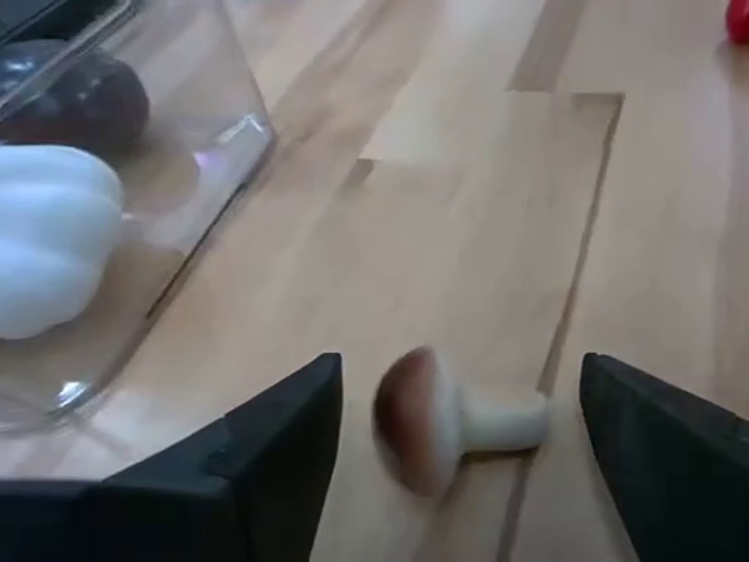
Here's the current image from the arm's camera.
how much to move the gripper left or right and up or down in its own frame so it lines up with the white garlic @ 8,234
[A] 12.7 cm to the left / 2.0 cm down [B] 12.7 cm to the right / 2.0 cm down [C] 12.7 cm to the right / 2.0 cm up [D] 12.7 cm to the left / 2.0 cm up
D

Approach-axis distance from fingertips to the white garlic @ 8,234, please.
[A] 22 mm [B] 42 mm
B

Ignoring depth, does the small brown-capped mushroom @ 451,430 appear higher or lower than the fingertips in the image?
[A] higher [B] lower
B

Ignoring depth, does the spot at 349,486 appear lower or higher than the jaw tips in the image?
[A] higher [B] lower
B

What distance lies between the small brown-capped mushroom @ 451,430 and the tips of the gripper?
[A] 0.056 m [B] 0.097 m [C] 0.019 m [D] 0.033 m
C

